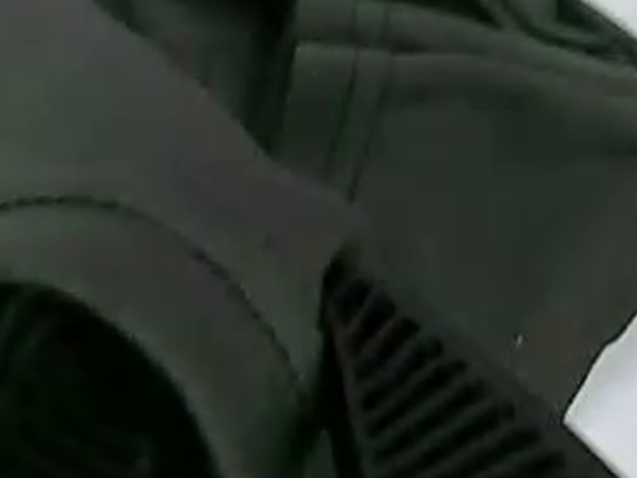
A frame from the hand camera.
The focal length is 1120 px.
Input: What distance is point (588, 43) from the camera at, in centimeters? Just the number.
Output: 22.0
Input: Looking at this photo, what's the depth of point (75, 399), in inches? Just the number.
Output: 4.1
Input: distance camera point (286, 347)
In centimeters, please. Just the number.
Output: 11.6
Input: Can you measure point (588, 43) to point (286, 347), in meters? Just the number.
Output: 0.129
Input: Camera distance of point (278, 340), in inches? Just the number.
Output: 4.6
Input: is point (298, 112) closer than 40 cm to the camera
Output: Yes.
